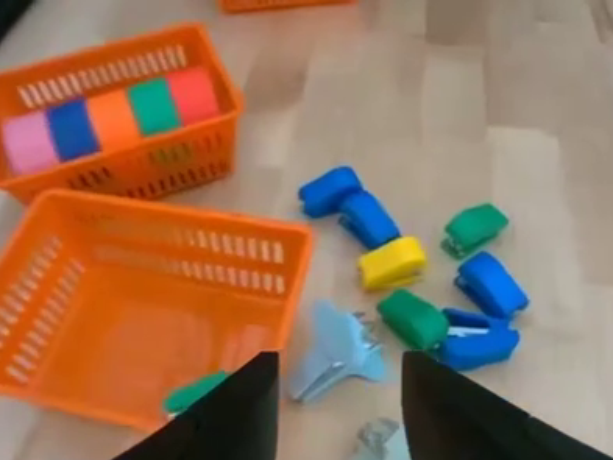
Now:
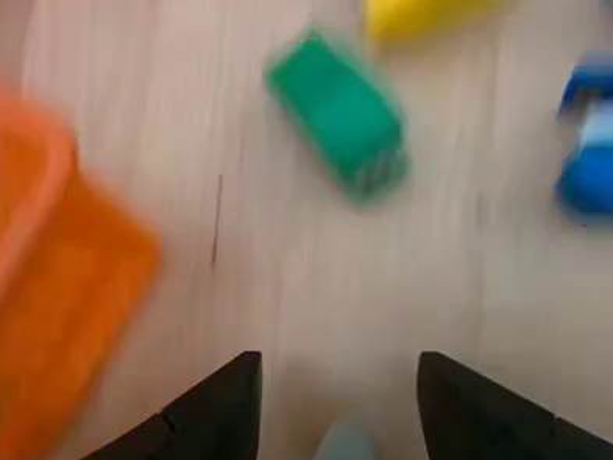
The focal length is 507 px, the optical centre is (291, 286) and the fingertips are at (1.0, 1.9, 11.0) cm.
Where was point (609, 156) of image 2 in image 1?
[455, 338]
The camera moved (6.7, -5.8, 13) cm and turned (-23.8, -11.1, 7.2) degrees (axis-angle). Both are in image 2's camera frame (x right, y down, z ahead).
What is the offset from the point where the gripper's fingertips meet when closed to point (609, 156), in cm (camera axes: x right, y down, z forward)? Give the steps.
In image 1: (455, 338)
Lens distortion: too large to triangulate
Depth ≈ 9.8 cm
Right of the camera = (x − centre x) × depth / focal length = (609 − 291) × 9.8 / 507 = 6.1 cm
Down from the camera = (y − centre y) × depth / focal length = (156 − 286) × 9.8 / 507 = -2.5 cm
From the fingertips = (right, down, depth) − fingertips = (6.1, -2.5, 9.8) − (1.0, 1.9, 11.0) = (5.1, -4.4, -1.2) cm
Is that point where the fingertips would close? no
